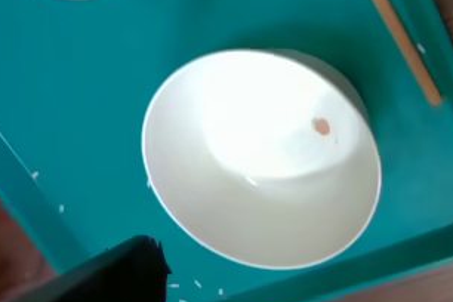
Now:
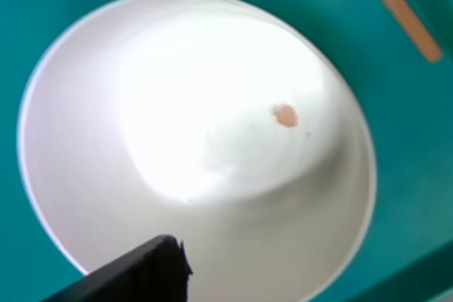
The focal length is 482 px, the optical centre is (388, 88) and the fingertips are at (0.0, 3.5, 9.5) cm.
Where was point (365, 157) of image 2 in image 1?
[374, 163]
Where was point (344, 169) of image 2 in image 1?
[358, 169]
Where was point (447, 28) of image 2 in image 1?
[448, 84]
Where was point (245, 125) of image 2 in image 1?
[292, 129]
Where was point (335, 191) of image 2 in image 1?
[350, 183]
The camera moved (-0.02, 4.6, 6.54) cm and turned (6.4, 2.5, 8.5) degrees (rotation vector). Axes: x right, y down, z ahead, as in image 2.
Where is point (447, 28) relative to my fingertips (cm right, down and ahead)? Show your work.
Same point in image 1: (448, 84)
Lens distortion: small
With the camera's turn undone = (448, 84) rotated by (-6.4, -2.5, -8.5) degrees = (430, 130)
Disparity in y = 130 − 28 = 102 px
Pixels from centre = 130 − 88 = 42 px
Depth = (focal length × move down − pixels from centre × move ahead) ÷ disparity = (482 × 4.6 − 42 × 6.54) ÷ 102 = (2217.2 − 274.68) ÷ 102 = 1942.52 ÷ 102 = 19.0 cm
Right of the camera = (x − centre x) × depth ÷ focal length = (447 − 388) × 19.0 ÷ 482 = 2.3 cm
Down from the camera = (y − centre y) × depth ÷ focal length = (28 − 88) × 19.0 ÷ 482 = -2.4 cm
Offset = (right, down, depth) − fingertips = (2.3, -2.4, 19.0) − (0.0, 3.5, 9.5) = (2.3, -5.9, 9.5) cm
Would the fingertips close on that exact spot? no
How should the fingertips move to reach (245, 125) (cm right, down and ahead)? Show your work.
Same point in image 1: (292, 129)
Lens distortion: small
With the camera's turn undone = (292, 129) rotated by (-6.4, -2.5, -8.5) degrees = (279, 200)
Disparity in y = 200 − 125 = 75 px
Pixels from centre = 200 − 88 = 112 px
Depth = (focal length × move down − pixels from centre × move ahead) ÷ disparity = (482 × 4.6 − 112 × 6.54) ÷ 75 = (2217.2 − 732.48) ÷ 75 = 1484.72 ÷ 75 = 19.8 cm
Right of the camera = (x − centre x) × depth ÷ focal length = (245 − 388) × 19.8 ÷ 482 = -5.9 cm
Down from the camera = (y − centre y) × depth ÷ focal length = (125 − 88) × 19.8 ÷ 482 = 1.5 cm
Offset = (right, down, depth) − fingertips = (-5.9, 1.5, 19.8) − (0.0, 3.5, 9.5) = (-5.9, -2.0, 10.3) cm
Would the fingertips close on that exact spot? no
